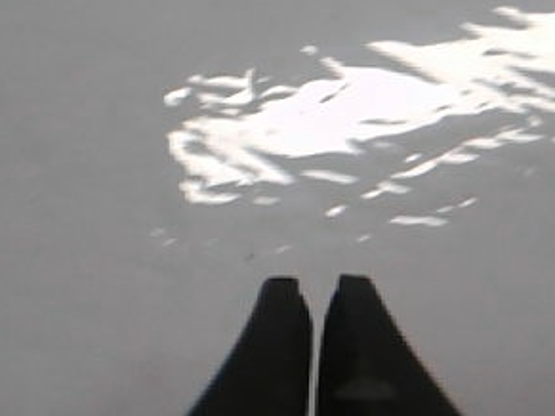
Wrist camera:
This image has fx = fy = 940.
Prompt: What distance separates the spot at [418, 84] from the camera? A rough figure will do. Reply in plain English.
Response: The depth is 21 centimetres.

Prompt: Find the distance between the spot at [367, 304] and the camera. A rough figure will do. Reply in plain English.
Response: 11 centimetres, roughly.

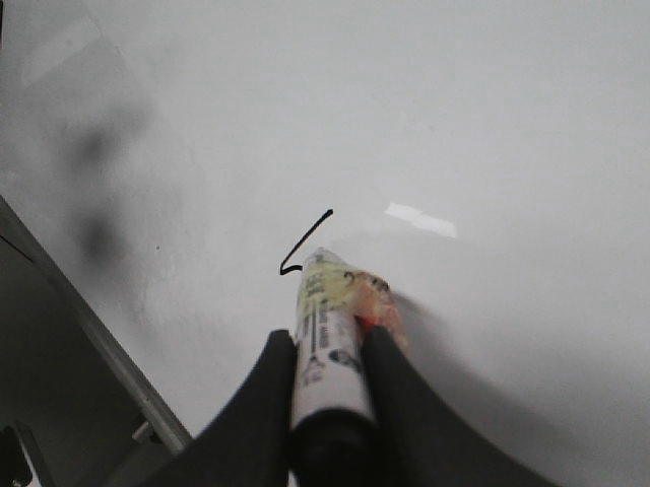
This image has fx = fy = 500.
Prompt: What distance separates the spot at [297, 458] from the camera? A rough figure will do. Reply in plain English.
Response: The depth is 8 centimetres.

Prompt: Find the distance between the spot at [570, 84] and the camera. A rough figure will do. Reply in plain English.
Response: 14 centimetres, roughly.

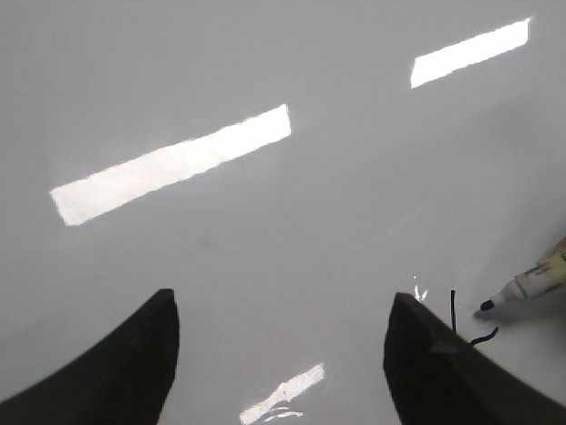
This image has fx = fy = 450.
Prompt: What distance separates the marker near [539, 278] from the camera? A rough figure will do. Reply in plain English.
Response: The depth is 27 centimetres.

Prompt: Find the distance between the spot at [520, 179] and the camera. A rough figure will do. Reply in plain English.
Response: 30 centimetres, roughly.

